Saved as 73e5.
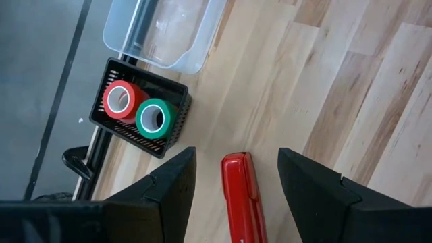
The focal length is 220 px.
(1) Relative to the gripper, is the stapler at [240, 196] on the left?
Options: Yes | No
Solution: No
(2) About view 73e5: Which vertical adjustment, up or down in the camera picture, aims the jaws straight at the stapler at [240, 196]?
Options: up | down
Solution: down
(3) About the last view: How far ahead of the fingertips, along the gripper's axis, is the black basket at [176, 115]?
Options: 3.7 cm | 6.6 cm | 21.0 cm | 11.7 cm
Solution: 21.0 cm
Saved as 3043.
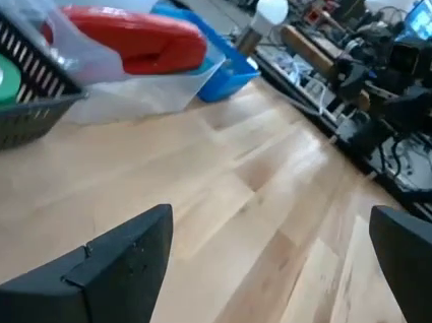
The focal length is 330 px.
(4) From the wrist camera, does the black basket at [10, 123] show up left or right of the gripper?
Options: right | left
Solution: left
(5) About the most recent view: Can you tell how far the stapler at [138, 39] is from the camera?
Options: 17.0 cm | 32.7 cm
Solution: 32.7 cm
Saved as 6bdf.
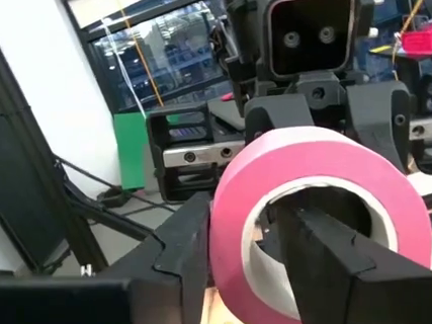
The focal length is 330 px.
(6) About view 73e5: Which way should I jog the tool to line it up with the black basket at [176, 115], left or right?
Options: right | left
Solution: left
